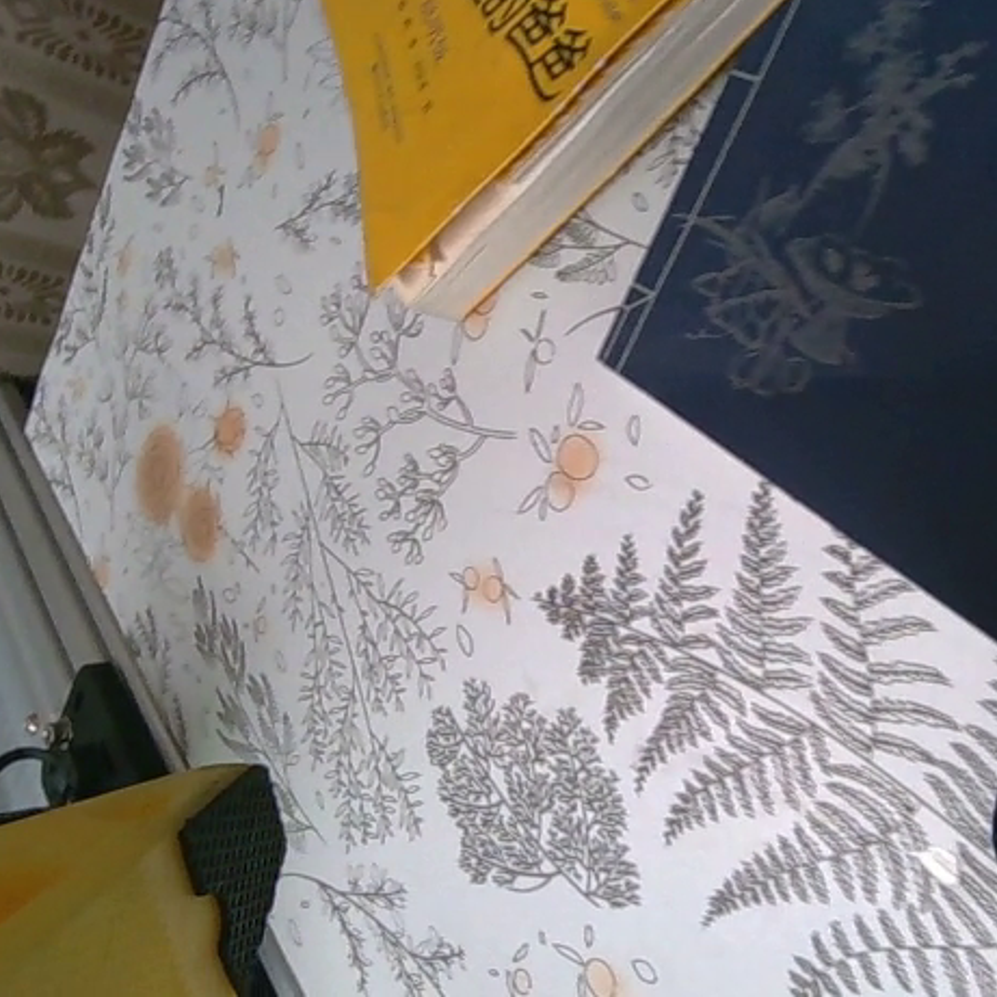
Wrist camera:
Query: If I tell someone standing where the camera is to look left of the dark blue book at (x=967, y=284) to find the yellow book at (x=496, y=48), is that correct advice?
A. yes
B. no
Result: A
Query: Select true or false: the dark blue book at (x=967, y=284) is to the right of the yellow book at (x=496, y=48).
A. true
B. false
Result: A
